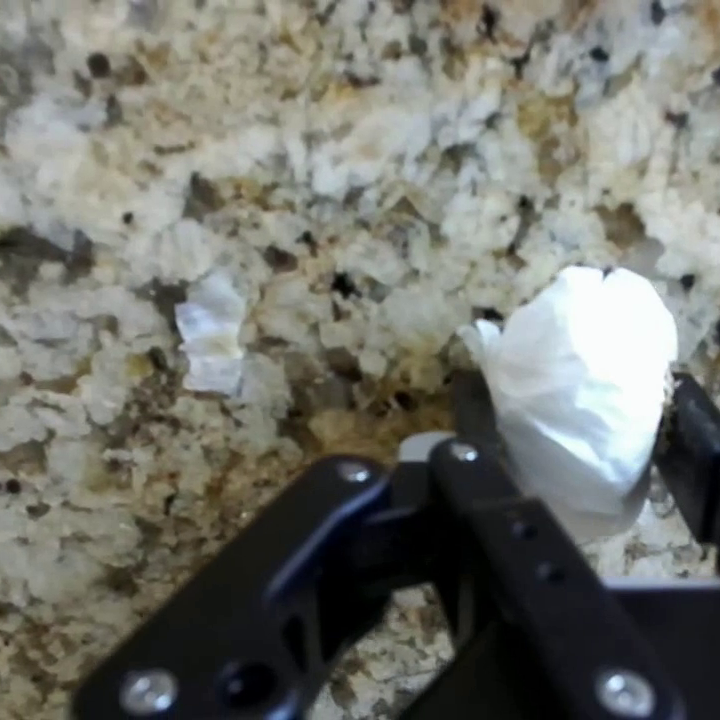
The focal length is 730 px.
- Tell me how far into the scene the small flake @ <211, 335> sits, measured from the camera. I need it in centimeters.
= 16.7
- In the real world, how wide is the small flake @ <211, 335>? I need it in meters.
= 0.014
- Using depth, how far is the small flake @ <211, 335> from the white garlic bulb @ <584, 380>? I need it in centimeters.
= 8.6
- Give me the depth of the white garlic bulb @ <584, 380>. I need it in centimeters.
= 13.1
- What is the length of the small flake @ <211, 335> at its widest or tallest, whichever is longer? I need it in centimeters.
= 2.8
